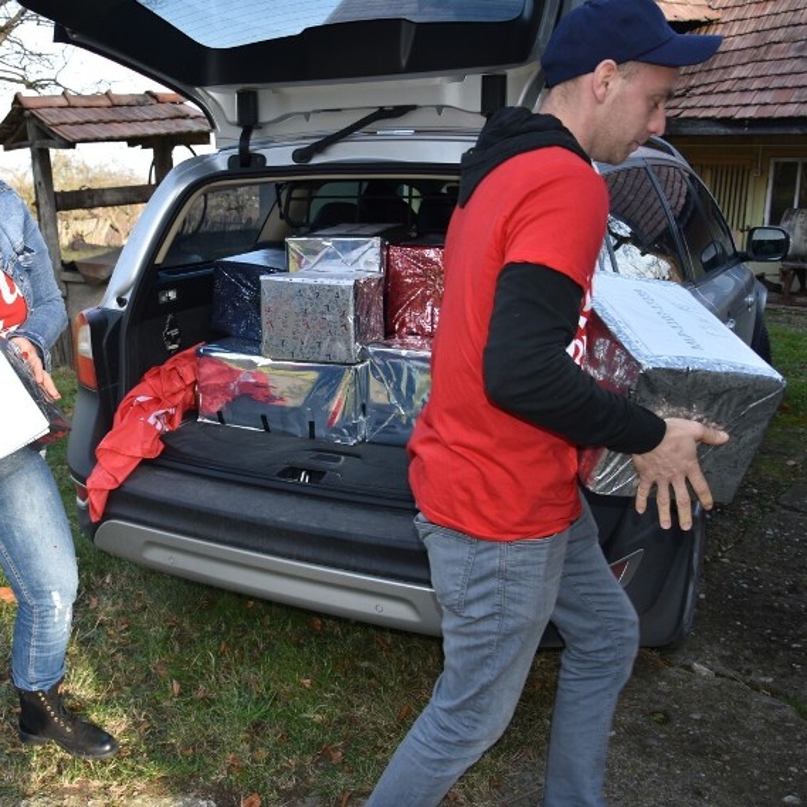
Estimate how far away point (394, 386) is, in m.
3.529
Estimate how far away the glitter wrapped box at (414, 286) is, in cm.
381.8
